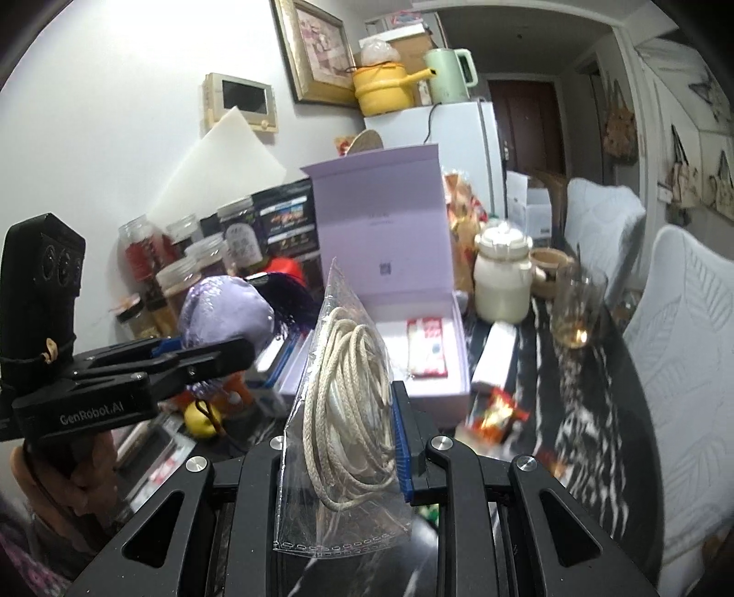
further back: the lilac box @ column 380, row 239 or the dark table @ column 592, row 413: lilac box
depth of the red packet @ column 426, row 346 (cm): 41.2
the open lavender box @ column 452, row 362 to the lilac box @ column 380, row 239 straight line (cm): 22.8
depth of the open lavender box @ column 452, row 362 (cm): 38.3
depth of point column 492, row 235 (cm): 37.6
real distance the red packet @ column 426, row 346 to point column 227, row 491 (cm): 37.5
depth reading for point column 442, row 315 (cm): 47.0
